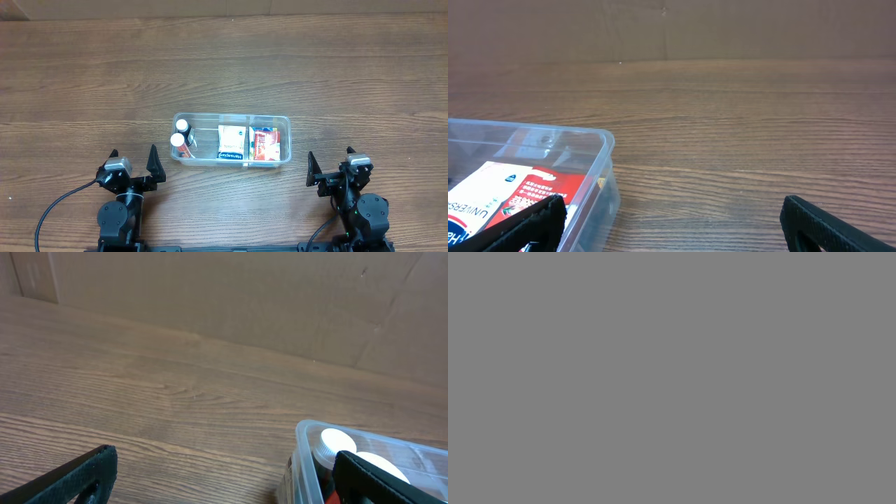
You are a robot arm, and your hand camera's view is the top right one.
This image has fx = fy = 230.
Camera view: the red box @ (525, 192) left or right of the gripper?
Left
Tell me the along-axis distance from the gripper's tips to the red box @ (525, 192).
11.6 cm
